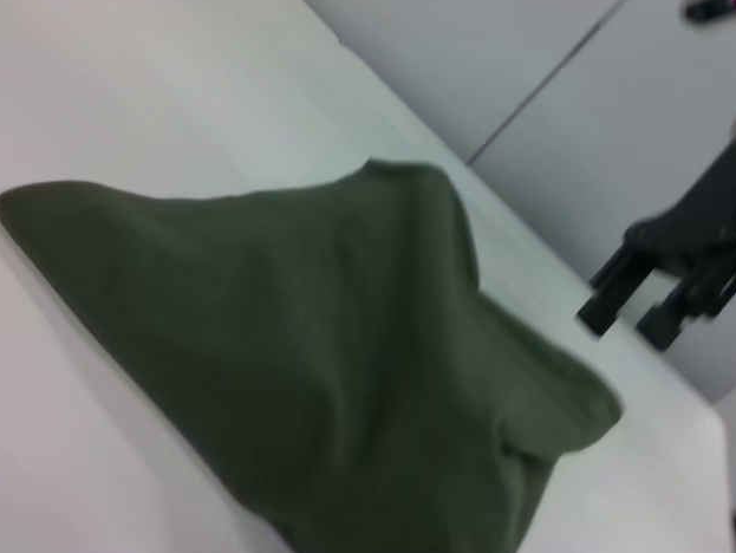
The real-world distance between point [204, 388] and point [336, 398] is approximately 5cm.
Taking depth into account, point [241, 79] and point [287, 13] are 26cm apart.
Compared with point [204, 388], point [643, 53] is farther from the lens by 49cm.
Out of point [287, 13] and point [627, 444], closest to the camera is point [627, 444].
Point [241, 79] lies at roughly 53cm from the camera.
